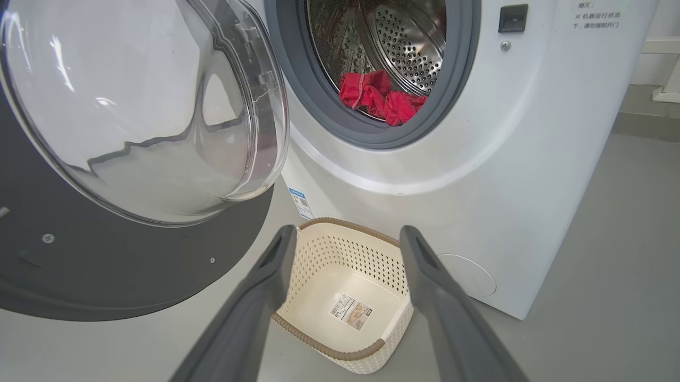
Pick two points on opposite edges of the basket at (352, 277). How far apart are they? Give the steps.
Actual size ~ 22.9 cm
Edges: (329, 359), (367, 228)
Size in pixels = sqrt((367 - 329)**2 + (359 - 228)**2) = 136 px
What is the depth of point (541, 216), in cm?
29.3
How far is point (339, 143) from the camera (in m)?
0.480
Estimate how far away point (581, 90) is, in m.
0.207
